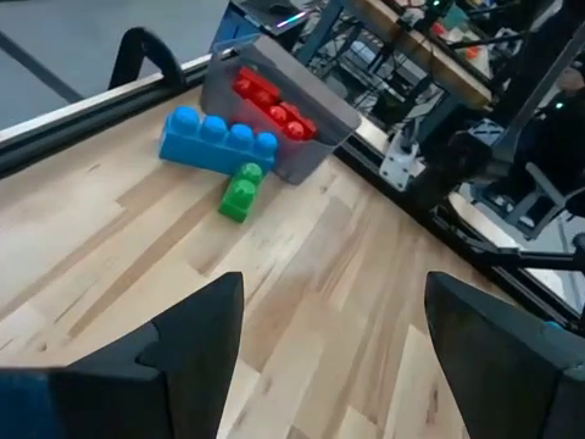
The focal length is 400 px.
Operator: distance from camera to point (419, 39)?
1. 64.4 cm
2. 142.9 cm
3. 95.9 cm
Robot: 2.
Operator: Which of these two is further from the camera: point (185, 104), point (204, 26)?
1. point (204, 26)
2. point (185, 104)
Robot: 1.
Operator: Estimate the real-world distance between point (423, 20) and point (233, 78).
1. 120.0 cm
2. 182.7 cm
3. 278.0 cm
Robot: 1.
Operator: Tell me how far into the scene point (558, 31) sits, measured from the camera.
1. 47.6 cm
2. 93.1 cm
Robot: 1.
